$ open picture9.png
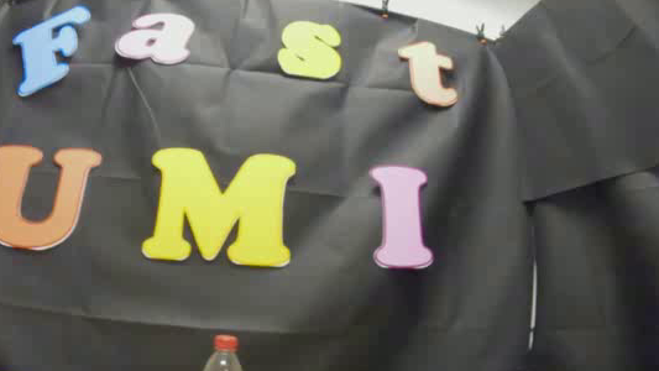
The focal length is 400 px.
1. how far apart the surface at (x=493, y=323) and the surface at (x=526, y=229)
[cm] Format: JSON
{"result_cm": 32.8}
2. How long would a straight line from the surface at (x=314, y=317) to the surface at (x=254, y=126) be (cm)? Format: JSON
{"result_cm": 57.7}
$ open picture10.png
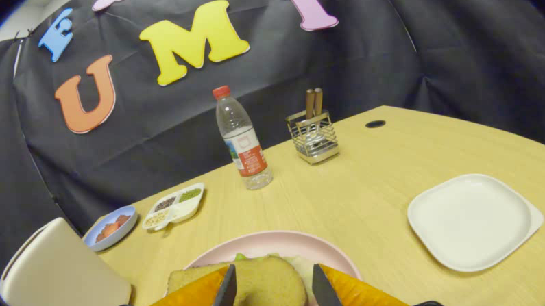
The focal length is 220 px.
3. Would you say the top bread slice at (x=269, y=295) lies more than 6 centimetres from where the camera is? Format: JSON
{"result": true}
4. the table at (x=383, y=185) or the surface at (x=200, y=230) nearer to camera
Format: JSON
{"result": "table at (x=383, y=185)"}
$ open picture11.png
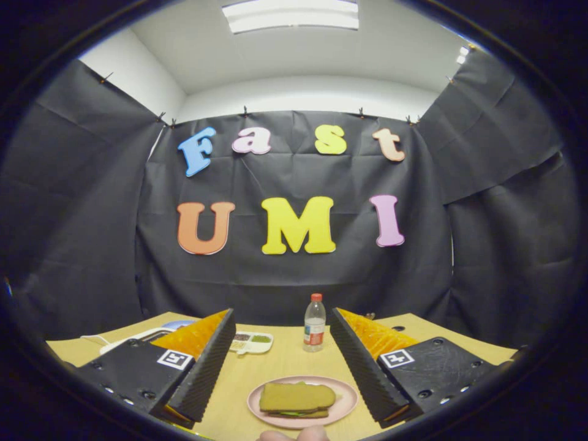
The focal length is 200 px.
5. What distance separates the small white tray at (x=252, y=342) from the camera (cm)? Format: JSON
{"result_cm": 53.0}
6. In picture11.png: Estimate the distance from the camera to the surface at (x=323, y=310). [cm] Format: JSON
{"result_cm": 51.2}
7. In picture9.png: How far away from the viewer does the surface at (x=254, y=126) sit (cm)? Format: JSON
{"result_cm": 103.2}
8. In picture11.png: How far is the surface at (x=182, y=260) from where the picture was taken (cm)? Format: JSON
{"result_cm": 86.0}
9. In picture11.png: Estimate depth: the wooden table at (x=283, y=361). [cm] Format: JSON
{"result_cm": 41.8}
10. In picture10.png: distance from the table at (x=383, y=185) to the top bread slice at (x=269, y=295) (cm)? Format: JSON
{"result_cm": 24.0}
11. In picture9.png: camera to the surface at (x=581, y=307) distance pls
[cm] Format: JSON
{"result_cm": 83.8}
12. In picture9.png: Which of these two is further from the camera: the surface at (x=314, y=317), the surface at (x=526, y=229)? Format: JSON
{"result": "surface at (x=526, y=229)"}
